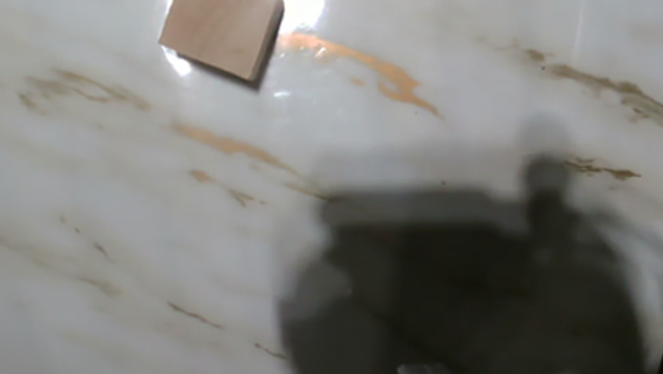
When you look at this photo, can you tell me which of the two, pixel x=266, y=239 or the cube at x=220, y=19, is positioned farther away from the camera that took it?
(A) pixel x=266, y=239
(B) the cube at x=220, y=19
A
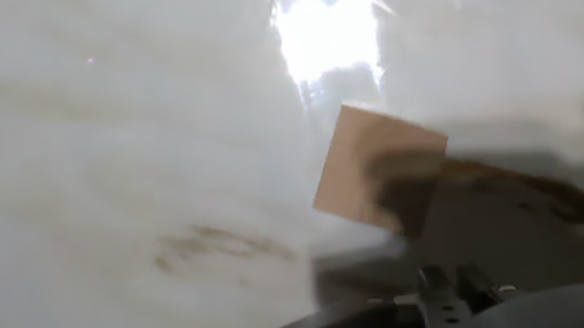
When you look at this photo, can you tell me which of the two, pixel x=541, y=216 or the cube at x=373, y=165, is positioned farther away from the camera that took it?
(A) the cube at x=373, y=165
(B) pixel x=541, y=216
B
